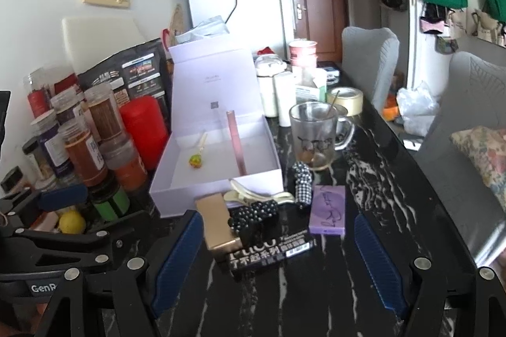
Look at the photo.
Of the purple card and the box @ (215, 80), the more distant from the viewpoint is the box.
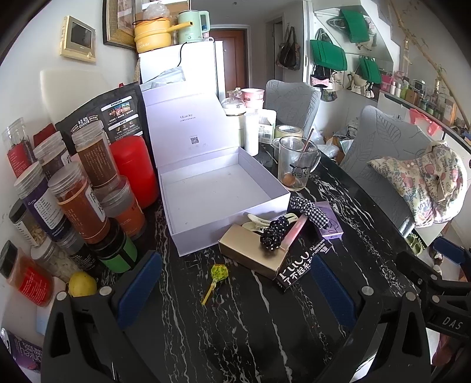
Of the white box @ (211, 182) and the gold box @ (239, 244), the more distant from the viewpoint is the white box.
